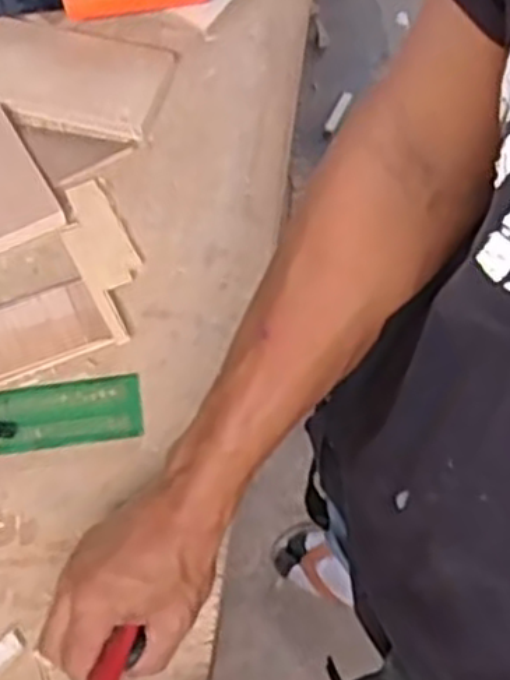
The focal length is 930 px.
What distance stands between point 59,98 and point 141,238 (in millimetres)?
142

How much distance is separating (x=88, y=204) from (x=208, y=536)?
0.302 metres

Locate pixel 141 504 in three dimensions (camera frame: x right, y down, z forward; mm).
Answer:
(-65, 95, 539)

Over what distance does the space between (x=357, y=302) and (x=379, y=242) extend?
0.109ft

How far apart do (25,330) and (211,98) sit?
247 mm

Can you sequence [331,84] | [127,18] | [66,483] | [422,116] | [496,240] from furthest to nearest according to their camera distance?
1. [331,84]
2. [127,18]
3. [66,483]
4. [422,116]
5. [496,240]

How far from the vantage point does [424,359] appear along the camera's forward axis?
15.30 inches

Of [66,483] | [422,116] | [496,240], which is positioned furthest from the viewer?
[66,483]

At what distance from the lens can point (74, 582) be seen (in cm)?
52.1

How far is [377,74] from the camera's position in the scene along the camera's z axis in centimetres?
174.4

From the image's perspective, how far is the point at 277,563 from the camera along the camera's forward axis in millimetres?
1361

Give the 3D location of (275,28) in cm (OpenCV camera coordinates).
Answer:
(1.8, -26.6, 79.0)

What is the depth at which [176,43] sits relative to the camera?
0.780 metres

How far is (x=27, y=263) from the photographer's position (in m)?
0.696

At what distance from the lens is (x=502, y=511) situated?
1.137 ft

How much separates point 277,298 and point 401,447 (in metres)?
0.107

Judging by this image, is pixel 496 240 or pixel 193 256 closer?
pixel 496 240

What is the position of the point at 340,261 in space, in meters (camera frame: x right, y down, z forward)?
(0.041, -0.038, 0.452)

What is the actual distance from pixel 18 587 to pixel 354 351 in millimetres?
270

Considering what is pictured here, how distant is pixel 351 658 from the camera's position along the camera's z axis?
131.3 centimetres

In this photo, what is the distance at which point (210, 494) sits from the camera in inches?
20.31

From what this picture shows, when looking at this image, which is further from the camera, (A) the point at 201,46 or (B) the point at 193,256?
(A) the point at 201,46

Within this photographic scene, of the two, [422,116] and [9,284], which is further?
[9,284]
